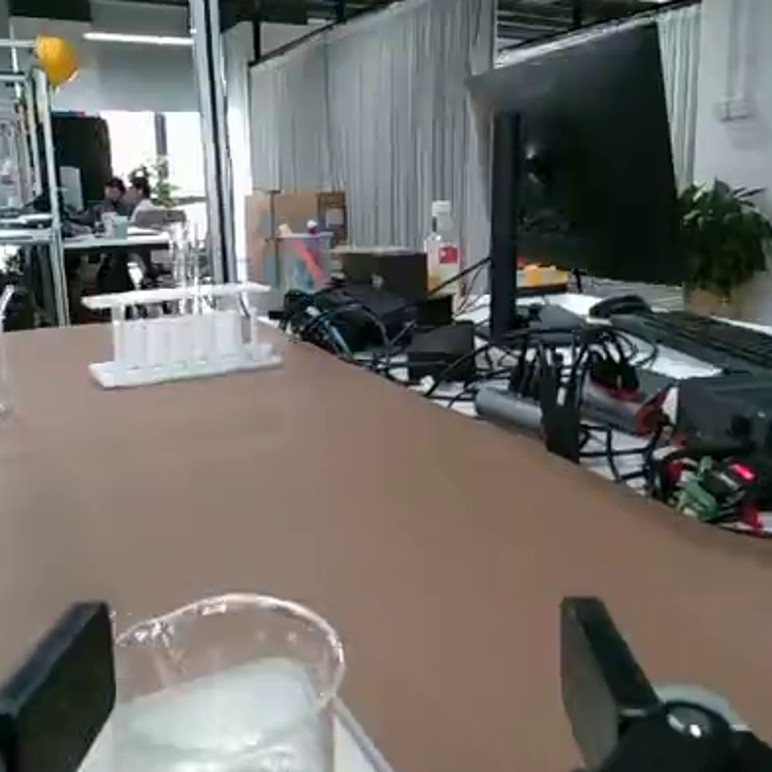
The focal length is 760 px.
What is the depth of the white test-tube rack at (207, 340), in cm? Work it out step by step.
Actual span ~ 11.1 cm
Opposite edges: (175, 288), (186, 377)
Span in pixels = sqrt((186 - 175)**2 + (377 - 288)**2) = 90 px
Depth = focal length * actual span / span in pixels = 760 * 11.1 / 90 = 93.7 cm
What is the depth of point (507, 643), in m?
0.37
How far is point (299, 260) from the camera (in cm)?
132.1
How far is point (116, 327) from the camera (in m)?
0.90
